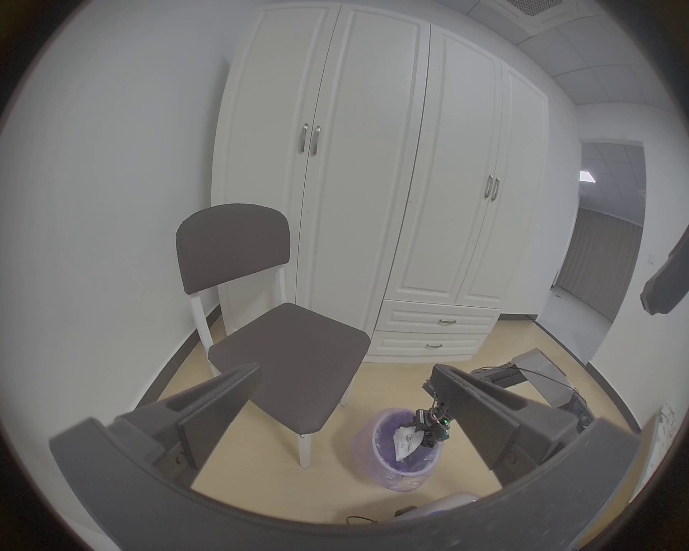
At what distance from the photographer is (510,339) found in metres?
1.375

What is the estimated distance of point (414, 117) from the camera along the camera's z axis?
543 millimetres

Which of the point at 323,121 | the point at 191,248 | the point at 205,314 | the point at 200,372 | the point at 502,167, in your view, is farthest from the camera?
the point at 205,314

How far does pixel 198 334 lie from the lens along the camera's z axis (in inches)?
35.29

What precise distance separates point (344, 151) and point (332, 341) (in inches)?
25.82

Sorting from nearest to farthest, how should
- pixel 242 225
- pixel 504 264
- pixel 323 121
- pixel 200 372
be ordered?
pixel 242 225, pixel 323 121, pixel 200 372, pixel 504 264

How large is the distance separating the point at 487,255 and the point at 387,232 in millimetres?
547

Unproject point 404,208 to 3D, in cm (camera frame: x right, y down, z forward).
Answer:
(23.7, -26.8, 69.0)

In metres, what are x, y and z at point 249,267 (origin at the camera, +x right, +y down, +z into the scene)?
(-0.281, -0.029, 0.511)

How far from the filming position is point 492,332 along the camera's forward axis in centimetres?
146.2

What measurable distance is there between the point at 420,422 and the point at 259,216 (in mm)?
747

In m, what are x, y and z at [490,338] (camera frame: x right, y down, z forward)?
(1.326, 0.564, 1.366)

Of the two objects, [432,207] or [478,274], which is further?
[478,274]

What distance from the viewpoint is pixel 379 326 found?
2.995 feet

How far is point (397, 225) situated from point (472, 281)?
0.511 m

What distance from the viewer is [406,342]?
0.972m

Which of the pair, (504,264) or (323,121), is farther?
(504,264)

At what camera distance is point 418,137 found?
1.891ft

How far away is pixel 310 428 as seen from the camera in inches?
12.08

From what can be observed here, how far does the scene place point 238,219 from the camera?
449 mm

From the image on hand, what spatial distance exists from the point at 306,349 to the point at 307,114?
2.619 ft

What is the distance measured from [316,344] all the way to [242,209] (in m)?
0.442
